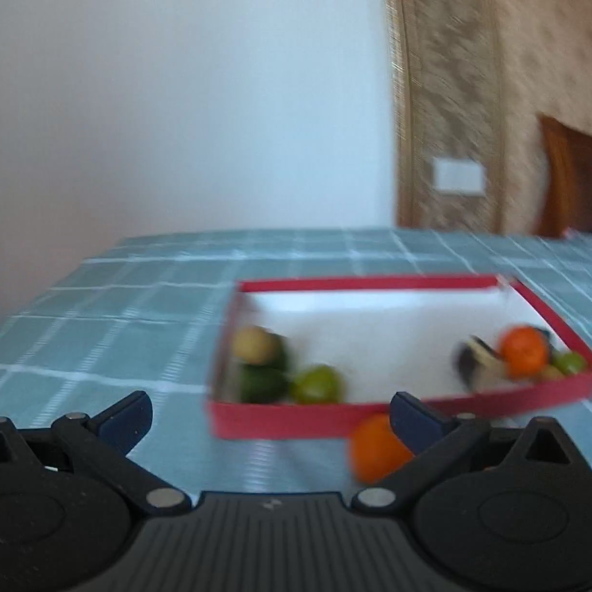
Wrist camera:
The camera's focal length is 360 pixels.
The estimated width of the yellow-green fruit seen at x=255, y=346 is 32mm.
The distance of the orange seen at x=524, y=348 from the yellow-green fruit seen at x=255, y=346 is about 206mm.
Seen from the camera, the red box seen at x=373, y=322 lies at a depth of 348mm.
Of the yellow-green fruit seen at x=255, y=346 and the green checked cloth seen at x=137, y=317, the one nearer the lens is the yellow-green fruit.
